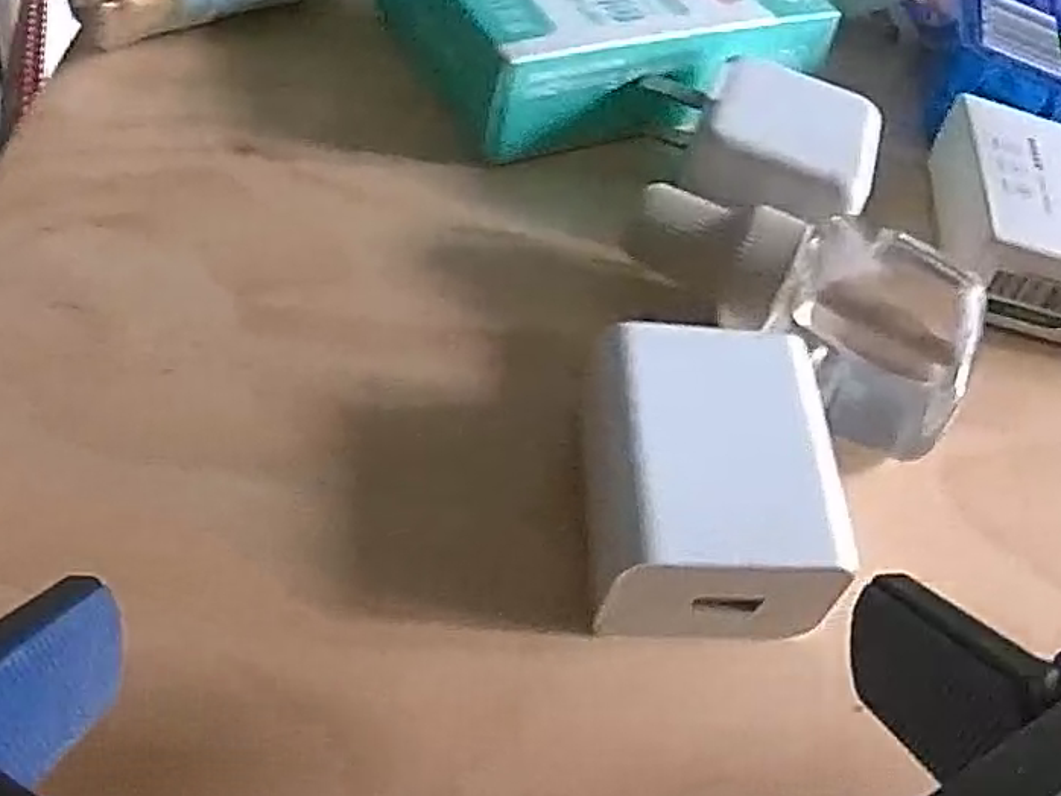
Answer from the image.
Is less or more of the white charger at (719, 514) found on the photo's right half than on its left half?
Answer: More.
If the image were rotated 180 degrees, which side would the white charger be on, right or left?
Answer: Left.
